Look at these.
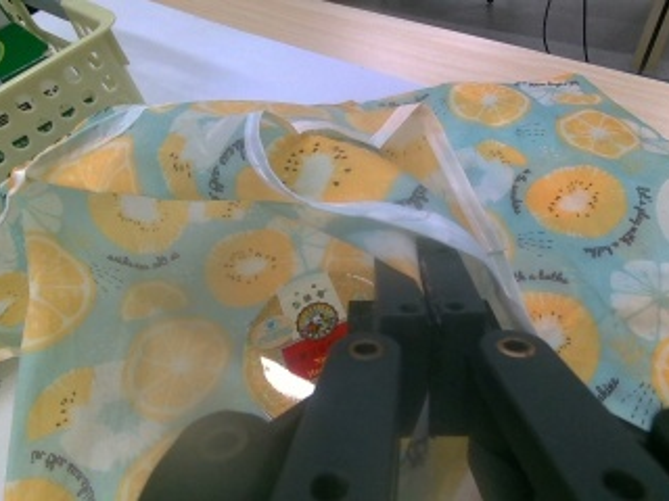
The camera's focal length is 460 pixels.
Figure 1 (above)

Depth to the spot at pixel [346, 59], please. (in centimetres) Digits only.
38.0
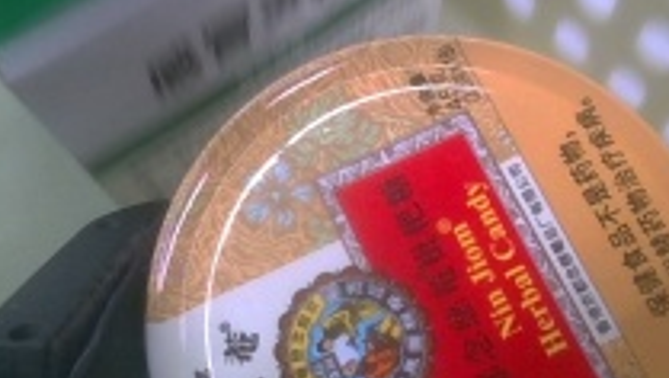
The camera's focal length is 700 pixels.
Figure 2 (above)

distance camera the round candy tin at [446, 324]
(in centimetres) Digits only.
6.9
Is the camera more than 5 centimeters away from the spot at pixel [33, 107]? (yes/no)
yes
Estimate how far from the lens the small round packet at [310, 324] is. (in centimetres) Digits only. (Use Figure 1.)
18.5
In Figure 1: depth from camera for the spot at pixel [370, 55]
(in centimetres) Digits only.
37.8
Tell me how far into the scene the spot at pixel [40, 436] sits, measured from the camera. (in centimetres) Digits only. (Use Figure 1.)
18.8
